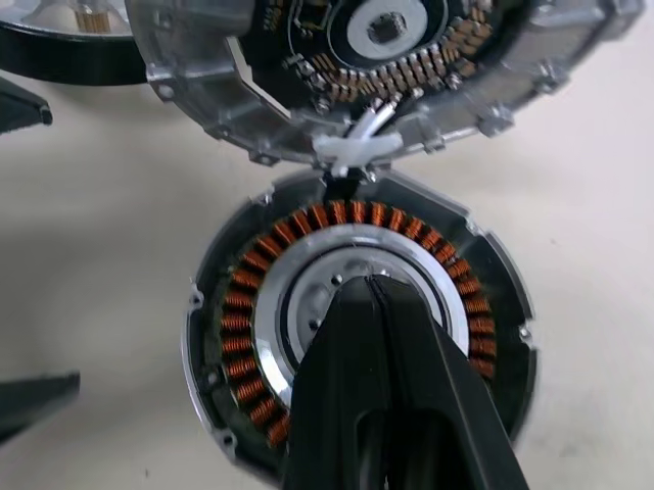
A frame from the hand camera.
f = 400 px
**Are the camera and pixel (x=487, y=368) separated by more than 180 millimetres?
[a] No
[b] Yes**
[a]

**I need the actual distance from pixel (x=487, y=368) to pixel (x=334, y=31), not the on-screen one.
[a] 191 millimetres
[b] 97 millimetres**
[b]

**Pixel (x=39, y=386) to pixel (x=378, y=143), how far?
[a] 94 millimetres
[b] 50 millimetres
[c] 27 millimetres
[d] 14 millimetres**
[a]

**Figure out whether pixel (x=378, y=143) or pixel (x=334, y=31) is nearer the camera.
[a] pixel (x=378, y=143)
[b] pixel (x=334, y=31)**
[b]

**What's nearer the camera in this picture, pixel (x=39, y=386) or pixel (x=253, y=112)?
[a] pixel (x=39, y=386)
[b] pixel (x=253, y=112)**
[a]

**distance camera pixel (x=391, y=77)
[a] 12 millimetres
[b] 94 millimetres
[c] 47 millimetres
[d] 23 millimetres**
[b]

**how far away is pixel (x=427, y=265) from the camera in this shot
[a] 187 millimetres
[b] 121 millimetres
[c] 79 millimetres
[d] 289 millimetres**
[b]

